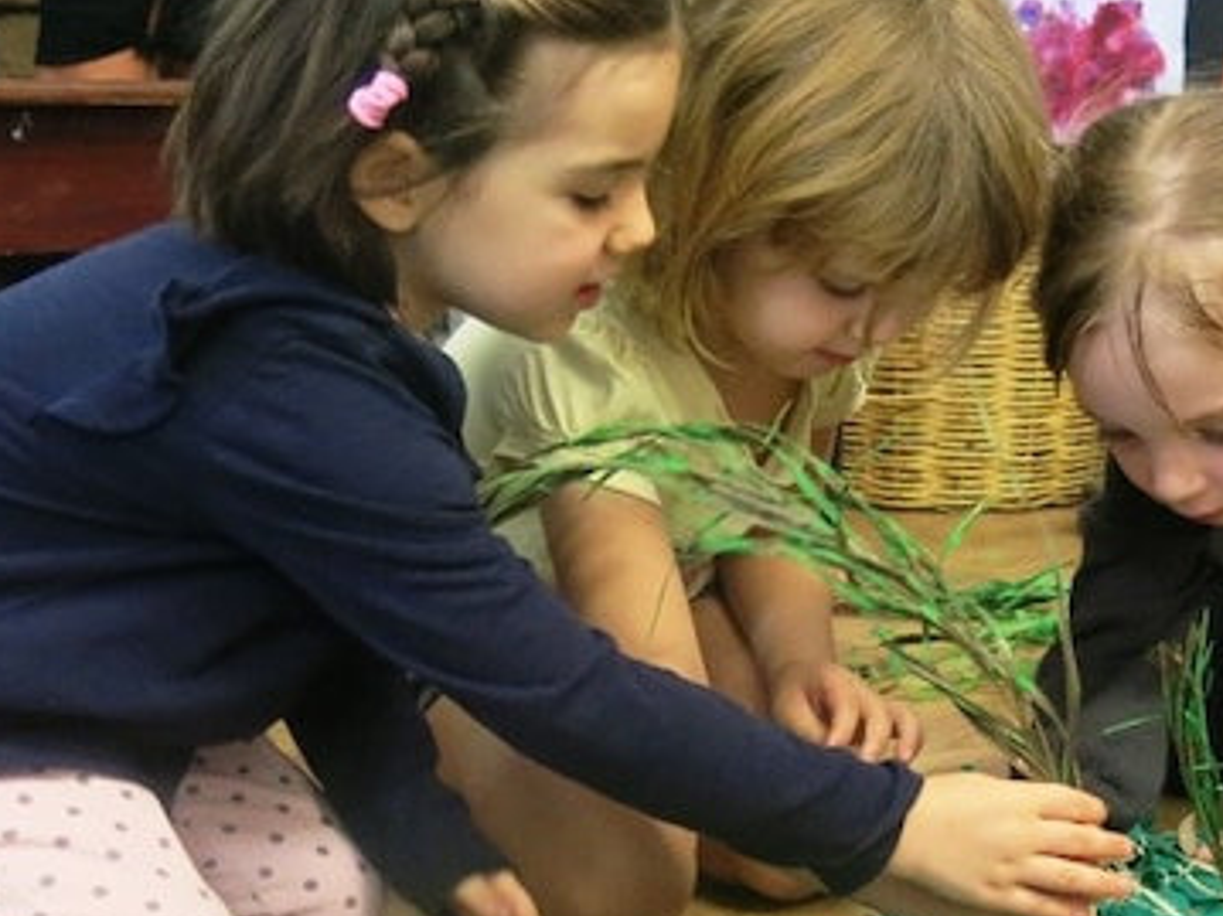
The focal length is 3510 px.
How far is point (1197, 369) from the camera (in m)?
1.895
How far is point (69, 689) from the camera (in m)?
1.774
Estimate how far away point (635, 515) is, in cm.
196.8
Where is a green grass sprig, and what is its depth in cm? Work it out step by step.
Pixel: (839, 553)
Endpoints: (594, 430), (1071, 703)
Size in the image = √((1071 − 594)² + (703 − 430)²) = 550 px
Physical size ≈ 28.8 cm
Distance from the camera = focal length × physical size / size in the image = 3510 × 28.8 / 550 = 183.8 cm
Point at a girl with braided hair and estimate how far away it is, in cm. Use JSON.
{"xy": [236, 587], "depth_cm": 179.8}
